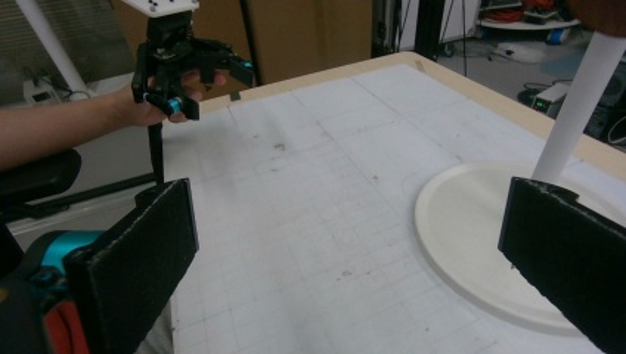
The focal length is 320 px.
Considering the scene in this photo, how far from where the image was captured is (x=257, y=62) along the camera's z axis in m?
1.93

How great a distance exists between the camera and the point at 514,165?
0.38 m

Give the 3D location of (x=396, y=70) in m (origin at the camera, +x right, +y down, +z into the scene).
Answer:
(0.174, -0.221, 0.664)

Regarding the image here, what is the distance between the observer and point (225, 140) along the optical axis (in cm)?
50.9

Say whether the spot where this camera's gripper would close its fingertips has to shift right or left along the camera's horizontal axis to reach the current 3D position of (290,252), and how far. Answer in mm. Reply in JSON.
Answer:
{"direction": "left", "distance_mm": 32}

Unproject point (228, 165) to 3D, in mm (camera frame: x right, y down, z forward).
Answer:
(-121, -15, 458)

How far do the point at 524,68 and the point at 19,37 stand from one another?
10.337 ft

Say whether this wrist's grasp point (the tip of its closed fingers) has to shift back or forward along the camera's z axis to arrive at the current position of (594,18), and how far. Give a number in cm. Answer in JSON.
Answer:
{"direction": "forward", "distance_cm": 5.2}

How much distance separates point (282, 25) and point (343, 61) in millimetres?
464

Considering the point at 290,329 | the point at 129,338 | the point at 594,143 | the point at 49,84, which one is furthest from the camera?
the point at 49,84

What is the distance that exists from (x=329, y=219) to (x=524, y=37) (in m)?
2.69

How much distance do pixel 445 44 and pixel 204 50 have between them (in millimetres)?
2215

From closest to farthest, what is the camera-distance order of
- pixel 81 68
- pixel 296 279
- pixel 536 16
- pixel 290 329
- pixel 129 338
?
1. pixel 129 338
2. pixel 290 329
3. pixel 296 279
4. pixel 536 16
5. pixel 81 68

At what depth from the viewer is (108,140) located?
1803 millimetres

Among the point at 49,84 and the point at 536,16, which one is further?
the point at 536,16

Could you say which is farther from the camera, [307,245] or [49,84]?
[49,84]

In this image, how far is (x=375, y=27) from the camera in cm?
210.2

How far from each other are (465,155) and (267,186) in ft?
0.86

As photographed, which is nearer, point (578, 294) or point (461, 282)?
point (578, 294)

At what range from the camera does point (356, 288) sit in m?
0.29

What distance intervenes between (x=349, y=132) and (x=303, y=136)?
71 millimetres

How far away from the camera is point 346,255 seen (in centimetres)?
32.0

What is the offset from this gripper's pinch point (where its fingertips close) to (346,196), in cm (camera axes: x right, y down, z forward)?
(3.1, 1.8, 27.3)

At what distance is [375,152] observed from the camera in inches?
17.72

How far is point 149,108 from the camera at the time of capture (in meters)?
0.44

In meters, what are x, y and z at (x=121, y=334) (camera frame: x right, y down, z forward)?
(-0.035, 0.029, 0.058)

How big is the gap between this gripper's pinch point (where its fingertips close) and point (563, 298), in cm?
6.6
